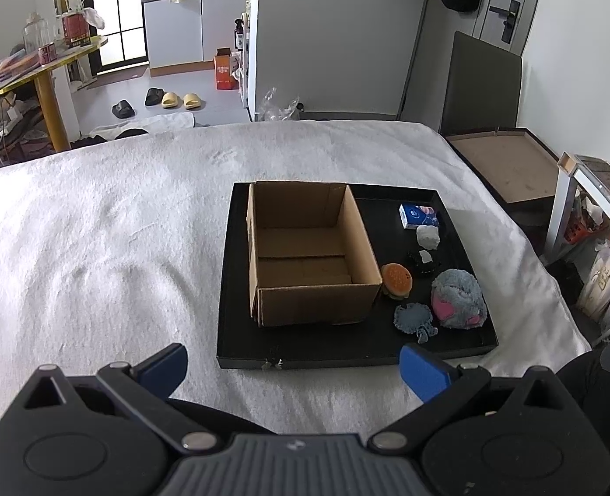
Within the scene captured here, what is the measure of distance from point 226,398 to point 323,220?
0.301 meters

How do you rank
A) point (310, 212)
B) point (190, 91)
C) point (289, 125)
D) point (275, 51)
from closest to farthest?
point (310, 212) → point (289, 125) → point (275, 51) → point (190, 91)

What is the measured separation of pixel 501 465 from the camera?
0.144ft

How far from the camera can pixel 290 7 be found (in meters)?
1.270

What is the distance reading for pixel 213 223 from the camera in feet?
1.778

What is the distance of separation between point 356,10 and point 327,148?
1.158 metres

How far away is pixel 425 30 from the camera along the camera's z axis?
4.622 feet

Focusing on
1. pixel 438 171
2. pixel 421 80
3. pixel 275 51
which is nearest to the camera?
pixel 438 171

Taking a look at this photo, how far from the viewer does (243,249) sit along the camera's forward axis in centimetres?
48.7

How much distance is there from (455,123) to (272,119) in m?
0.943

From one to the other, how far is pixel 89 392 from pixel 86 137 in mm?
2072

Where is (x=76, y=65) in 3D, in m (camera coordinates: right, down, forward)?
(-2.113, -1.766, 2.130)

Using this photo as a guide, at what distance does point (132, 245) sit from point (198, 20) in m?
2.428

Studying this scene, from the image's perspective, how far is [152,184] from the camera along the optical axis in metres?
0.613

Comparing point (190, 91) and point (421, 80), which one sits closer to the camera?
point (421, 80)

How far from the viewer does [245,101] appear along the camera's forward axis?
182.1 centimetres

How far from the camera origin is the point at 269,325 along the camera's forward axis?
0.394 meters

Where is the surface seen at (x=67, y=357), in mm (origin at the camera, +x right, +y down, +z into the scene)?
(-333, 148, 347)

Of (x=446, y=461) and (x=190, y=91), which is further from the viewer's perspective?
(x=190, y=91)

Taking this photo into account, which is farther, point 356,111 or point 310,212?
point 356,111

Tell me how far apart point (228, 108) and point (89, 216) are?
1527mm

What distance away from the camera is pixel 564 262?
2.684ft

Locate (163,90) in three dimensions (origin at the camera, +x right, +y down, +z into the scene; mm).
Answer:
(-960, -1105, 1912)
